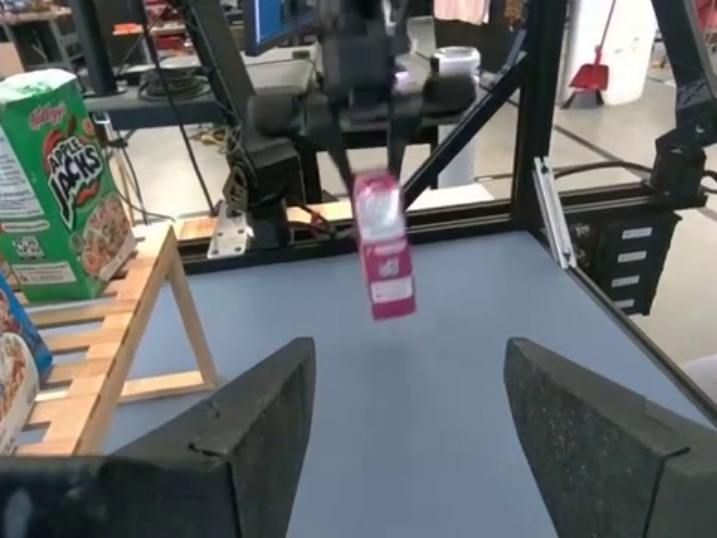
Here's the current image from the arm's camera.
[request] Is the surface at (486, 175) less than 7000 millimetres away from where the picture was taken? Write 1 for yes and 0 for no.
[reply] 1
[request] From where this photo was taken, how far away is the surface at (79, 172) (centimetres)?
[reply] The depth is 29 centimetres.
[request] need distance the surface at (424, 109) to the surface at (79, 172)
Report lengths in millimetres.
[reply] It's about 260 millimetres.
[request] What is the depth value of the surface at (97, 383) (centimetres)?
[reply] The camera is 24 centimetres from the surface at (97, 383).
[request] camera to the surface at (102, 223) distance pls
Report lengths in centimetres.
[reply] Looks like 31 centimetres.
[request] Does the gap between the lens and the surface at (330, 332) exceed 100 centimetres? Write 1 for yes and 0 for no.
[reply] 0
